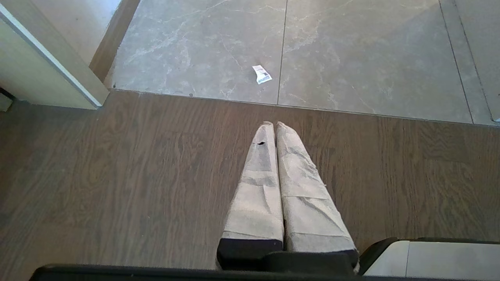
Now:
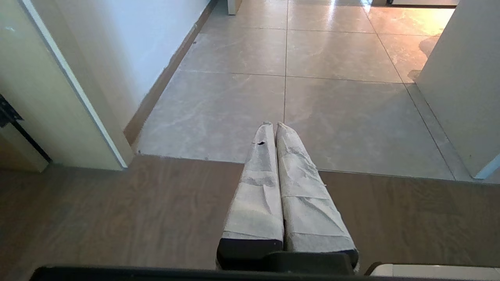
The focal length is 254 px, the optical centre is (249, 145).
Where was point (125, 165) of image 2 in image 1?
[99, 104]
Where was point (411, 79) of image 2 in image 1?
out of view
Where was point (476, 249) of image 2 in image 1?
[476, 199]
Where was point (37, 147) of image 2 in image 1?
out of view
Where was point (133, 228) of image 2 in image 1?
[115, 175]
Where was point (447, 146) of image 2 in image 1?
[472, 82]
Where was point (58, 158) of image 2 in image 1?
[21, 95]
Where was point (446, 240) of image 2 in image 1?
[447, 190]
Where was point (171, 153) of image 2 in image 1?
[151, 88]
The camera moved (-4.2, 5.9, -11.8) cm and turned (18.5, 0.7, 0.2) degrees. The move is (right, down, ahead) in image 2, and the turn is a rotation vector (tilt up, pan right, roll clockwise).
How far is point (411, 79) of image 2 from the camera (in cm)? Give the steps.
In image 1: out of view, so can't triangulate
Estimated depth ≈ 136.0 cm
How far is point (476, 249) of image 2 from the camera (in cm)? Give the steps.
In image 1: (476, 199)
Lens distortion: small
Corrected for the turn = (476, 199) rotated by (-18.5, -0.7, -0.2) degrees = (501, 292)
Parallax in y = 292 - 249 = 43 px
Pixels from centre = 292 - 145 = 147 px
Depth = (focal length · move down - pixels from centre · move ahead) / parallax = (254 · 5.9 - 147 · (-11.8)) / 43 = (1498.6 - (-1734.6)) / 43 = 3233.2 / 43 = 75.2 cm
